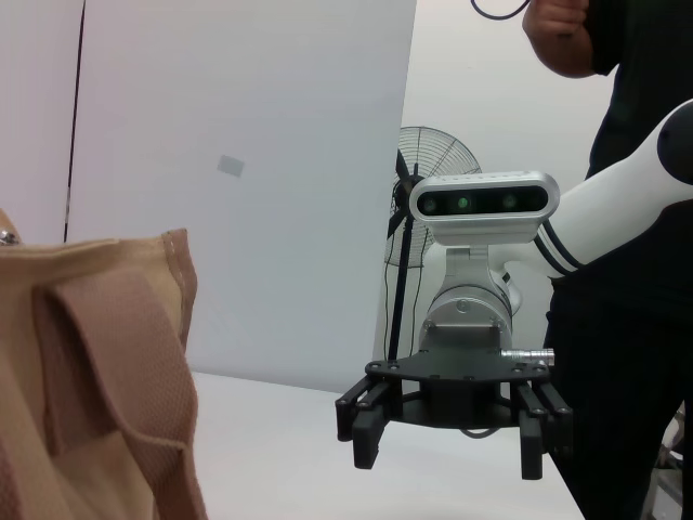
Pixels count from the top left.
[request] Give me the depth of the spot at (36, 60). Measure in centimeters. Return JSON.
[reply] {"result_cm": 74.1}
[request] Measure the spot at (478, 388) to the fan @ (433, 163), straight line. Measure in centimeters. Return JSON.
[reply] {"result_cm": 202.0}
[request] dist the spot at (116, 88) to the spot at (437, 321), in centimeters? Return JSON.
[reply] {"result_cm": 58.4}
